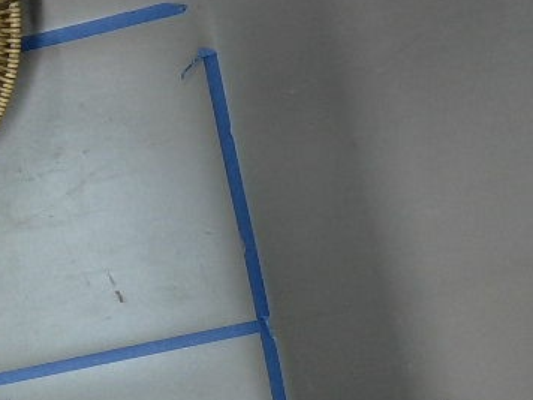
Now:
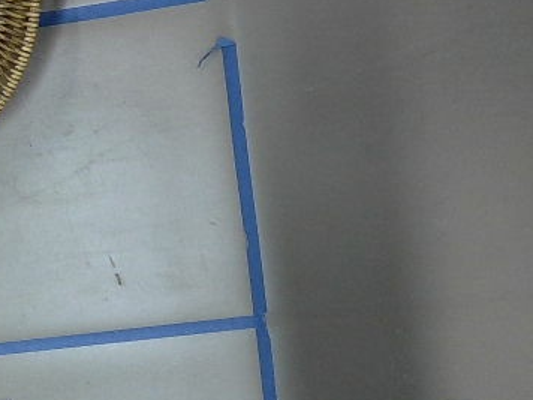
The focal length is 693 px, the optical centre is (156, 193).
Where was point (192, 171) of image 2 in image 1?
[184, 182]
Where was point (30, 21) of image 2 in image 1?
[12, 47]
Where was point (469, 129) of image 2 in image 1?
[451, 118]
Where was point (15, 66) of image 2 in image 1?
[0, 93]
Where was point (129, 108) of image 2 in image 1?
[116, 125]
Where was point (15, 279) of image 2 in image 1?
[16, 306]
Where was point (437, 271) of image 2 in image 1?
[433, 260]
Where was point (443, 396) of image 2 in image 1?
[449, 382]
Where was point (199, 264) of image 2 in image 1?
[199, 274]
